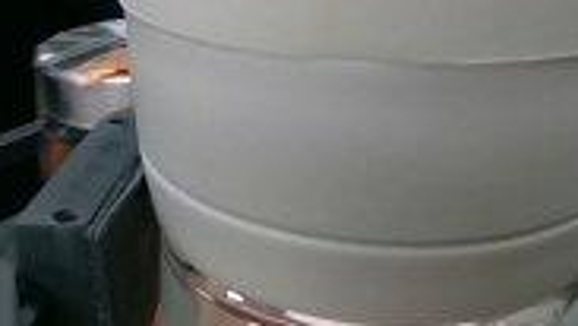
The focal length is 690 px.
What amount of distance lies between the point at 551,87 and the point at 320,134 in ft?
0.07

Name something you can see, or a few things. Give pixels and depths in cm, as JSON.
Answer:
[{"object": "white-lidded jar", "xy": [393, 115], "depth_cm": 5.9}]

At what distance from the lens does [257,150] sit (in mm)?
64

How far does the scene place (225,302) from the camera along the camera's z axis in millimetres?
74

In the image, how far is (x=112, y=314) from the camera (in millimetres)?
77

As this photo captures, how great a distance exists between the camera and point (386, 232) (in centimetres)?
6.5

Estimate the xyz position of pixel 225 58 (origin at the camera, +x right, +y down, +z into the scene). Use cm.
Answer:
(-0.6, -0.9, 6.0)

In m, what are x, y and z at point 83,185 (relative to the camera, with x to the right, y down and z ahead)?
(-0.024, 0.002, 0.082)

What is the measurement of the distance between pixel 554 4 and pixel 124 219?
0.05 meters

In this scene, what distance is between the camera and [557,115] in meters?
0.06

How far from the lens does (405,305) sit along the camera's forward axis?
0.226 ft

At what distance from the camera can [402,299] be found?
0.07 metres

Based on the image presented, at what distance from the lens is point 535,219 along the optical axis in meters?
0.07
